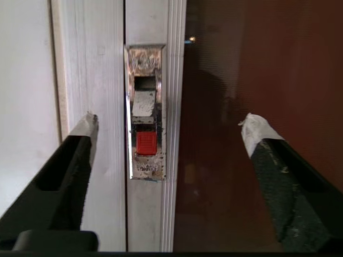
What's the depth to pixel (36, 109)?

approx. 32.6 cm

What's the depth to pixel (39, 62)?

approx. 30.8 cm

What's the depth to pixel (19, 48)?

approx. 30.3 cm

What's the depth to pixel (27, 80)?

approx. 31.6 cm

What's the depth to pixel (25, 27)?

approx. 29.6 cm

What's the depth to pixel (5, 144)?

approx. 33.9 cm

